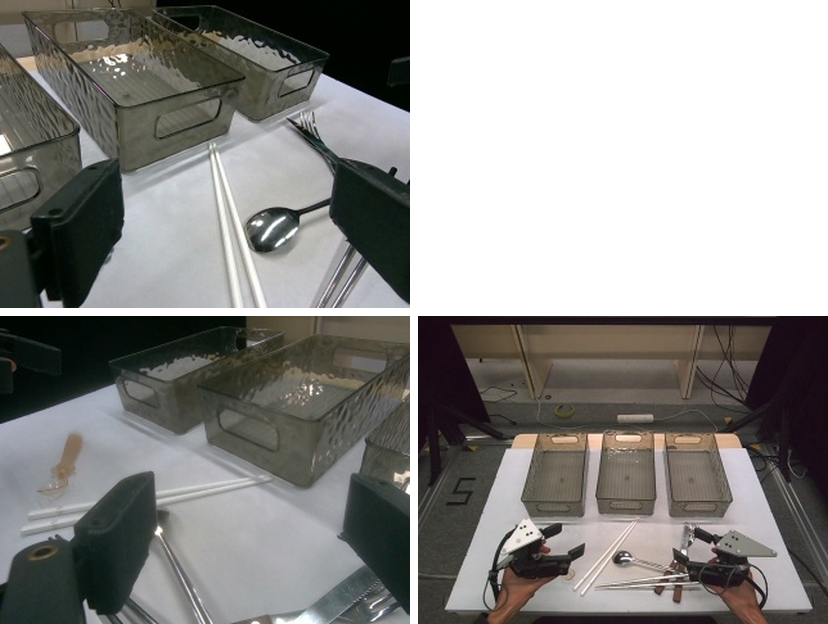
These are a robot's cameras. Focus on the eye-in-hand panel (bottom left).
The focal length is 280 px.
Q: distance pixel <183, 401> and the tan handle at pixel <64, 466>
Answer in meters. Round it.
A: roughly 0.17 m
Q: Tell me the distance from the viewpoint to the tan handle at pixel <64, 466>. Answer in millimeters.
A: roughly 356 mm
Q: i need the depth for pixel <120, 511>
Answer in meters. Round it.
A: roughly 0.08 m
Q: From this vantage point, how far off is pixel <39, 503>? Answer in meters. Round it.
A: roughly 0.31 m
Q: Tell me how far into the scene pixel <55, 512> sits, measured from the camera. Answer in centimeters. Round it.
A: roughly 29 cm
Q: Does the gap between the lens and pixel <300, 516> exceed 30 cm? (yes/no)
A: no
